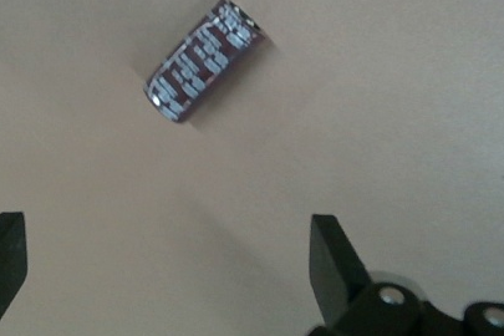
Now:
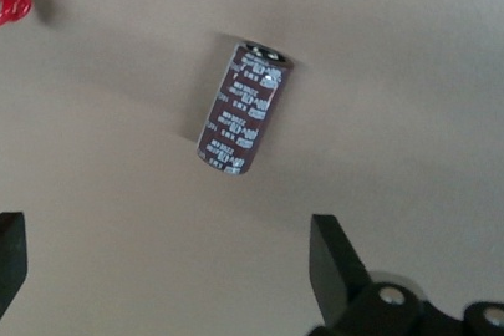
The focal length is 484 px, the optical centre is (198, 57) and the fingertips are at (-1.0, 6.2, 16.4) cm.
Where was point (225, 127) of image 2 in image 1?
[178, 68]
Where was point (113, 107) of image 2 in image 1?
[86, 19]
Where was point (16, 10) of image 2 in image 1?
out of view
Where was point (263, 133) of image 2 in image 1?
[213, 90]
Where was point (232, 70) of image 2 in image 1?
[206, 17]
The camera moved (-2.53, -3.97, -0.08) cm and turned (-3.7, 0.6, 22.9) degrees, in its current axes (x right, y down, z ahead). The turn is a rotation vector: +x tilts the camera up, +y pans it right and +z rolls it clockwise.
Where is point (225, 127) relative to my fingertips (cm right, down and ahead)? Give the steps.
In image 1: (178, 68)
Lens distortion: small
Without the rotation = (178, 68) rotated by (3.7, -0.6, -22.9) degrees = (173, 45)
Disparity in y = 45 - 127 = -82 px
Pixels from centre = 45 - 57 = -12 px
Depth = (focal length * move down - pixels from centre * move ahead) / disparity = (484 * (-3.97) - (-12) * (-0.08)) / (-82) = (-1921.48 - 0.96) / (-82) = -1922.44 / (-82) = 23.4 cm
Right of the camera = (x - centre x) * depth / focal length = (225 - 198) * 23.4 / 484 = 1.3 cm
Down from the camera = (y - centre y) * depth / focal length = (127 - 57) * 23.4 / 484 = 3.4 cm
From the fingertips = (right, down, depth) - fingertips = (1.3, 3.4, 23.4) - (-1.0, 6.2, 16.4) = (2.3, -2.8, 7.0) cm
Between the fingers? no
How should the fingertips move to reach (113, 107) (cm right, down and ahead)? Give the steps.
In image 1: (86, 19)
Lens distortion: small
Without the rotation = (86, 19) rotated by (3.7, -0.6, -22.9) degrees = (68, 36)
Disparity in y = 36 - 107 = -71 px
Pixels from centre = 36 - 57 = -21 px
Depth = (focal length * move down - pixels from centre * move ahead) / disparity = (484 * (-3.97) - (-21) * (-0.08)) / (-71) = (-1921.48 - 1.68) / (-71) = -1923.16 / (-71) = 27.1 cm
Right of the camera = (x - centre x) * depth / focal length = (113 - 198) * 27.1 / 484 = -4.8 cm
Down from the camera = (y - centre y) * depth / focal length = (107 - 57) * 27.1 / 484 = 2.8 cm
From the fingertips = (right, down, depth) - fingertips = (-4.8, 2.8, 27.1) - (-1.0, 6.2, 16.4) = (-3.8, -3.4, 10.7) cm
Between the fingers? no
